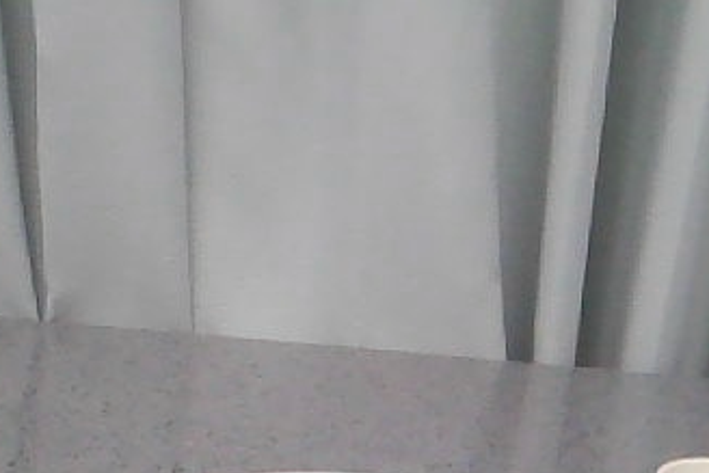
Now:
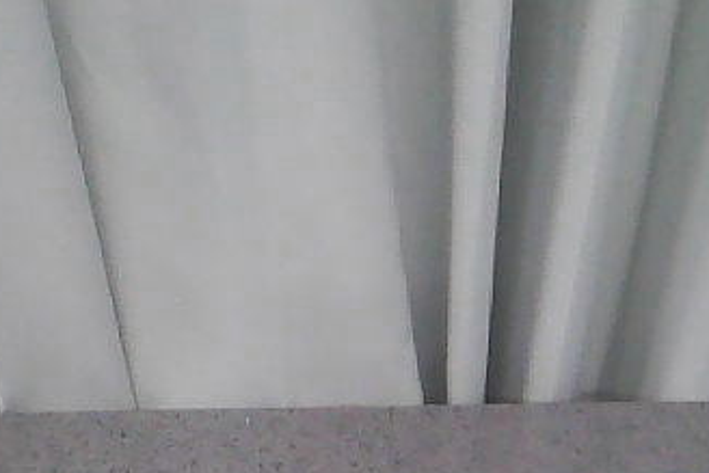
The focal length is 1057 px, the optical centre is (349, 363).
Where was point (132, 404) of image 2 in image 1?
[189, 327]
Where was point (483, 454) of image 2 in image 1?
[577, 400]
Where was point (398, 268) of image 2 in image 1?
[493, 196]
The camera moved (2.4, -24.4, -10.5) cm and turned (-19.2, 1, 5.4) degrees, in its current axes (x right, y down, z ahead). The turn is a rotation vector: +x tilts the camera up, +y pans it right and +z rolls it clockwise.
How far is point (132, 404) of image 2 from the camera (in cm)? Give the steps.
In image 1: (189, 327)
Lens distortion: small
Without the rotation = (189, 327) rotated by (19.2, -1, -5.4) degrees = (138, -28)
Parallax in y = -28 − 404 = -432 px
Pixels from centre = -28 − 363 = -391 px
Depth = (focal length × move down − pixels from centre × move ahead) / parallax = (1057 × (-24.4) − (-391) × (-10.5)) / (-432) = (-25790.8 − 4105.5) / (-432) = -29896.3 / (-432) = 69.2 cm
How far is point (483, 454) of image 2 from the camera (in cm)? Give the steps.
In image 1: (577, 400)
Lens distortion: small
Without the rotation = (577, 400) rotated by (19.2, -1, -5.4) degrees = (554, 15)
Parallax in y = 15 − 454 = -439 px
Pixels from centre = 15 − 363 = -348 px
Depth = (focal length × move down − pixels from centre × move ahead) / parallax = (1057 × (-24.4) − (-348) × (-10.5)) / (-439) = (-25790.8 − 3654) / (-439) = -29444.8 / (-439) = 67.1 cm
